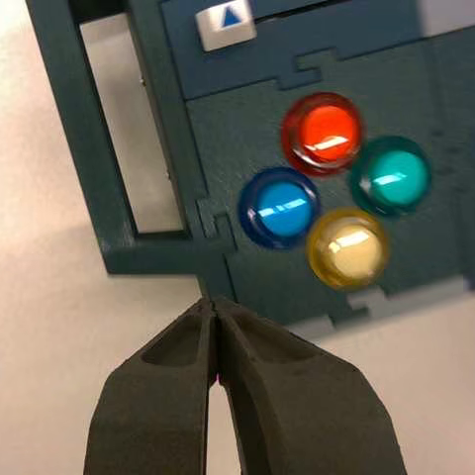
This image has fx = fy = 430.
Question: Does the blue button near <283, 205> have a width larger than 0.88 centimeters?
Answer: Yes

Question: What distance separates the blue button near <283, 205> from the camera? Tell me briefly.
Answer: The camera sees the blue button near <283, 205> at a depth of 16.3 centimeters.

